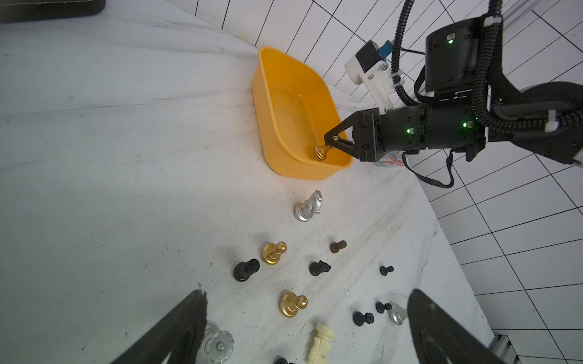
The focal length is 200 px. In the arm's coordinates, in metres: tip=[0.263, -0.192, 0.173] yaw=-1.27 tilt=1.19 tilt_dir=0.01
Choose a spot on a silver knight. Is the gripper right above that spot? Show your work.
Silver knight: at (309, 207)
Spot straight below the gripper: (207, 321)
Offset right in the image ~ 0.103 m
Offset up in the image ~ 0.138 m
Image right, in the arm's axes = (cos(yaw), sin(yaw)) = (cos(-1.27), sin(-1.27)) = (0.296, -0.955)
Image up, in the arm's axes = (-sin(yaw), cos(yaw)) = (0.955, 0.296)
Move = offset right * image right + offset up * image up = 0.103 * (0.296, -0.955) + 0.138 * (0.955, 0.296) = (0.162, -0.058) m
Target = tip + move = (0.263, -0.192) + (0.162, -0.058) = (0.425, -0.250) m
Distance to move = sqrt(0.162**2 + (-0.058)**2) = 0.172 m
Lined up (within 0.02 m)? 0.172 >= 0.02, so no
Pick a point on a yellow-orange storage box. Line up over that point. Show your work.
Yellow-orange storage box: at (283, 94)
Spot straight below the gripper: (207, 321)
Offset right in the image ~ 0.055 m
Offset up in the image ~ 0.389 m
Image right, in the arm's axes = (cos(yaw), sin(yaw)) = (cos(-1.27), sin(-1.27)) = (0.296, -0.955)
Image up, in the arm's axes = (-sin(yaw), cos(yaw)) = (0.955, 0.296)
Move = offset right * image right + offset up * image up = 0.055 * (0.296, -0.955) + 0.389 * (0.955, 0.296) = (0.388, 0.063) m
Target = tip + move = (0.263, -0.192) + (0.388, 0.063) = (0.651, -0.129) m
Distance to move = sqrt(0.388**2 + 0.063**2) = 0.393 m
Lined up to begin with (within 0.02 m)? 0.393 >= 0.02, so no
